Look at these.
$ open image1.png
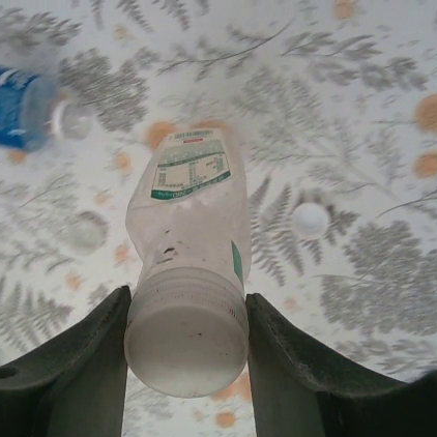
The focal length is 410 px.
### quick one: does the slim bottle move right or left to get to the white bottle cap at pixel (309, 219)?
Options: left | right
right

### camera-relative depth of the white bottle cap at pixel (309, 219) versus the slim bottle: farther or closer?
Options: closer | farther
farther

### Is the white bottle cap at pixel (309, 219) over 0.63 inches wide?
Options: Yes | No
Yes

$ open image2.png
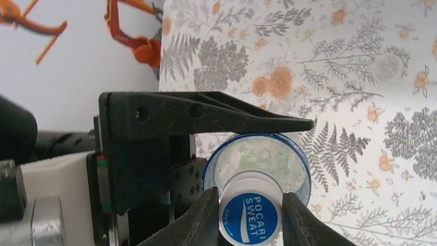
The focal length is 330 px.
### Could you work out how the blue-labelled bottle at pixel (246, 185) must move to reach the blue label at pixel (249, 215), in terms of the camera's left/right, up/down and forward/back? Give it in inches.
Right: 0.1 inches; down: 0.4 inches; back: 0.2 inches

